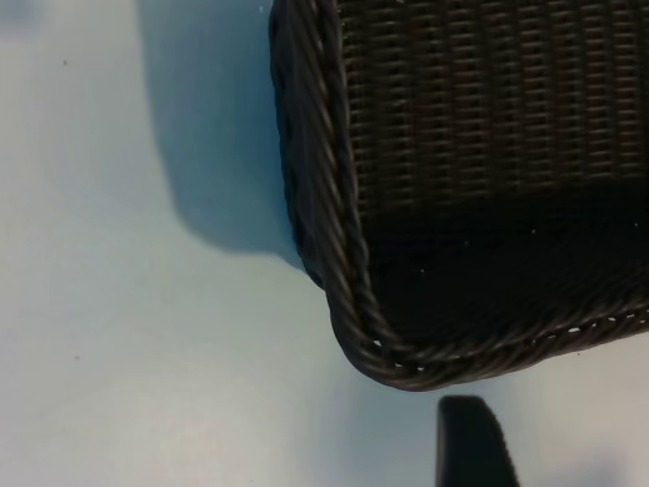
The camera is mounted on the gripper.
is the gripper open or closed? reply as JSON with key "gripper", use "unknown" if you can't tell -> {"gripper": "unknown"}
How do the spot at (390, 163) and the basket at (324, 188) compare, which is closer to the camera? Answer in a sentence. -> In the depth comparison of the spot at (390, 163) and the basket at (324, 188), the closer one is the basket at (324, 188).
Check: the spot at (342, 417) nearer than 0.4 metres to camera? (Y/N) -> Y.
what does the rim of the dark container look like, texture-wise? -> The rim has a twisted, rope-like braid.
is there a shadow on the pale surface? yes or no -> Yes, left of the basket.
